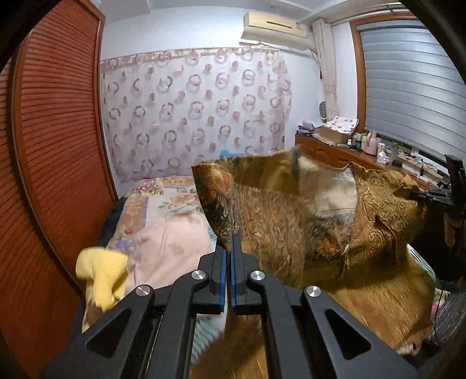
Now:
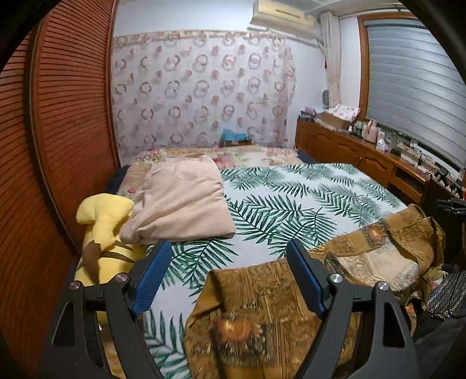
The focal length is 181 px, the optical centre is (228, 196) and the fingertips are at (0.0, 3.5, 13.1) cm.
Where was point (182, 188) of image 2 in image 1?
[169, 266]
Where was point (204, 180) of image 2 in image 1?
[191, 254]
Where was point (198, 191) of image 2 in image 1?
[185, 267]
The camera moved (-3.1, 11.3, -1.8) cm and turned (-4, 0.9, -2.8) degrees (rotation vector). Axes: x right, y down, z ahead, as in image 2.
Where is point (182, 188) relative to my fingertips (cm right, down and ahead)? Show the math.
Match in image 1: (169, 266)
Lens distortion: too large to triangulate
Depth: about 31.6 cm
Right of the camera: about -8.3 cm
Down from the camera: about -1.4 cm
From the fingertips = (right, down, depth) - fingertips = (-8.3, -1.4, 31.6) - (0.0, 3.5, 13.1) = (-8.3, -4.9, 18.5) cm
Between the fingers? no
